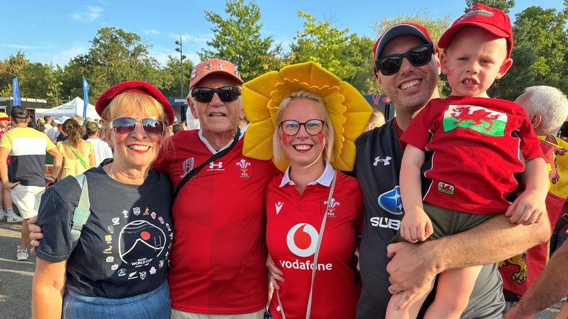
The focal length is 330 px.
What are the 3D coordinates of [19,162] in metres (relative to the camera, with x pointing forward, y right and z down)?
(6.13, -4.94, 0.07)

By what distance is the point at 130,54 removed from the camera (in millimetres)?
52438

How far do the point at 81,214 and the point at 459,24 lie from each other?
232cm

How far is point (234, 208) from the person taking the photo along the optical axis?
229 centimetres

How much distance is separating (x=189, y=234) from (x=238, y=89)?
115 centimetres

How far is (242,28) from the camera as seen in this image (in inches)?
920

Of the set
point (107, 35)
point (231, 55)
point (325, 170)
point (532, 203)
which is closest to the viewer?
point (532, 203)

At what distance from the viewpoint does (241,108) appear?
266 centimetres

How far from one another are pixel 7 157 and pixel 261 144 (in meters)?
6.07

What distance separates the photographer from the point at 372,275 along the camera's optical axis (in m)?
1.95

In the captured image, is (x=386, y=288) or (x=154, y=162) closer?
(x=386, y=288)

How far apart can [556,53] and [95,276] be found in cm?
3830

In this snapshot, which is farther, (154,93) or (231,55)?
(231,55)

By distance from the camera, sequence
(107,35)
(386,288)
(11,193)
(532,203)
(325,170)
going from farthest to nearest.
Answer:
(107,35)
(11,193)
(325,170)
(386,288)
(532,203)

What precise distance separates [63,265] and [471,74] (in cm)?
248

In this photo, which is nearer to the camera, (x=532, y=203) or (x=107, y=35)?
(x=532, y=203)

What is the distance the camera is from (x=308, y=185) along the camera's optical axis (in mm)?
2242

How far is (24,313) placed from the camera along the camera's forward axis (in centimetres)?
411

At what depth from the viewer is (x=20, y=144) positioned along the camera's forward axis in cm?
621

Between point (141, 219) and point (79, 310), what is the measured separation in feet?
1.91

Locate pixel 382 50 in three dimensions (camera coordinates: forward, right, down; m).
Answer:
(2.25, 0.67, -0.75)

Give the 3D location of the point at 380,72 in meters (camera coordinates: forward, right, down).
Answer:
(2.29, 0.67, -0.61)

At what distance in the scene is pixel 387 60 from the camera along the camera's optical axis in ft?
7.18
